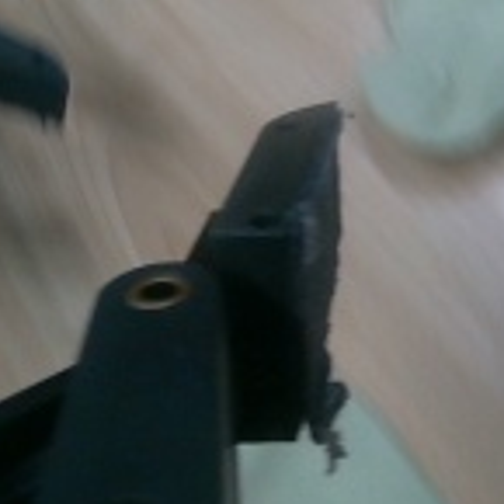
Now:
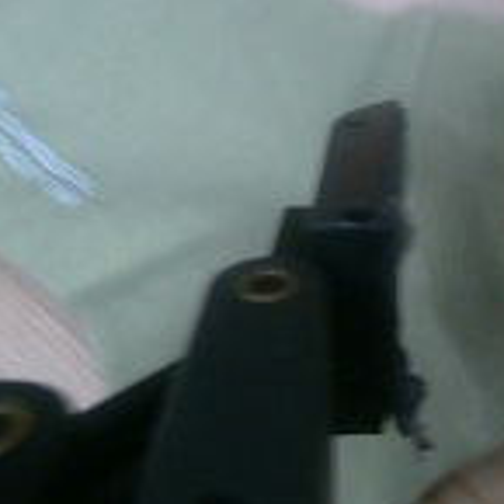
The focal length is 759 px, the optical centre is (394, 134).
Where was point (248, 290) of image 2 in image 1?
on the gripper
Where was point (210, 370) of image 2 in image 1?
on the gripper
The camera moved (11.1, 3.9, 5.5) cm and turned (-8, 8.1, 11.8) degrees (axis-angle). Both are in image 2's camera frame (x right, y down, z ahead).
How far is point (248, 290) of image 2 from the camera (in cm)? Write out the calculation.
Match in image 1: it moves with the camera, so can't triangulate
Depth by eye ≈ 7.2 cm
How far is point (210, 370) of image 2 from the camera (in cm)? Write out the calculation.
Match in image 1: it moves with the camera, so can't triangulate
Depth by eye ≈ 6.1 cm
